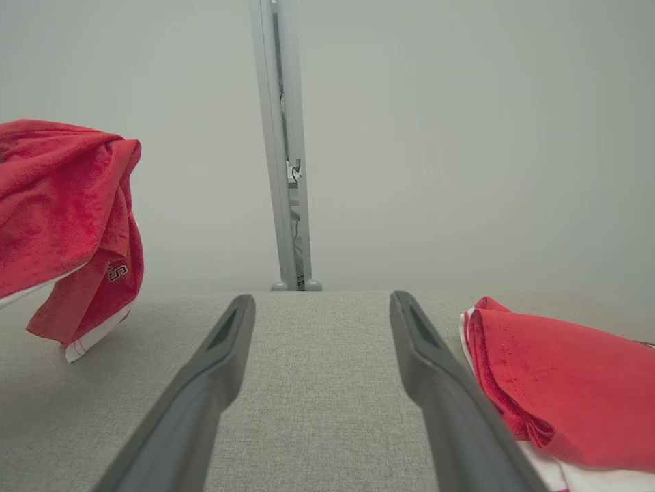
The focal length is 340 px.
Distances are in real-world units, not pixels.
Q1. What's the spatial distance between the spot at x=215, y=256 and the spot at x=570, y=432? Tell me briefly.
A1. Estimated: 64.7 centimetres.

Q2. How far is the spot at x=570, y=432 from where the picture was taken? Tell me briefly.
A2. It's roughly 19.2 centimetres from the lens.

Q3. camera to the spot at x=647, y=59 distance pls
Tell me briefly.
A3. The spot at x=647, y=59 sits about 55.6 centimetres away.

